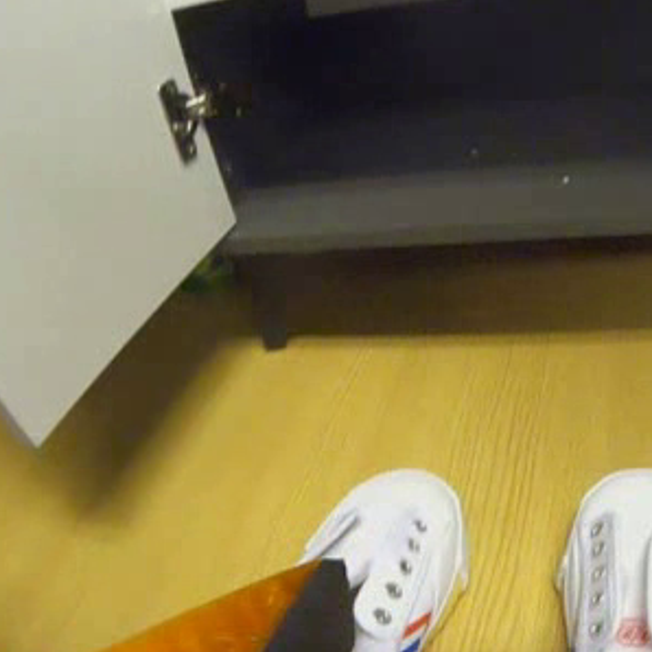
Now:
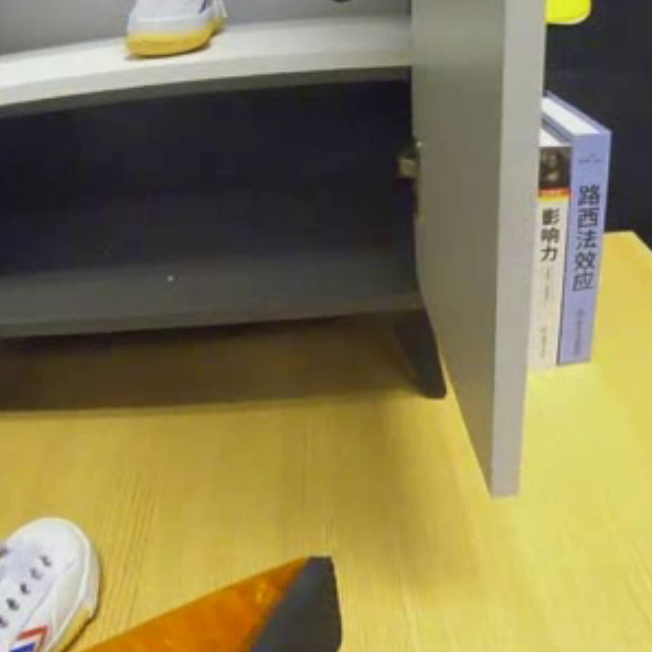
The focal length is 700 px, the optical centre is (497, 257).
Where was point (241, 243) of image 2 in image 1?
[643, 151]
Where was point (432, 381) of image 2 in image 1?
out of view
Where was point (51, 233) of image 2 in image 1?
[397, 138]
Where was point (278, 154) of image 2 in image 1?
out of view
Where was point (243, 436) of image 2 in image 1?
[642, 372]
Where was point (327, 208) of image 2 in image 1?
out of view
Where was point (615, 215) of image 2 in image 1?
out of view
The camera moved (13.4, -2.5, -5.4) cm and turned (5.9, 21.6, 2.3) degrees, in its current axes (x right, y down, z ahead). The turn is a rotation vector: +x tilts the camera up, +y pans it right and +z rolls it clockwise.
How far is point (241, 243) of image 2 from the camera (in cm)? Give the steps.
In image 1: (643, 151)
Lens distortion: too large to triangulate
Depth by eye ≈ 59.4 cm
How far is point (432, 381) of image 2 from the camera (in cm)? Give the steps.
In image 1: out of view, so can't triangulate
Depth by eye ≈ 60.1 cm
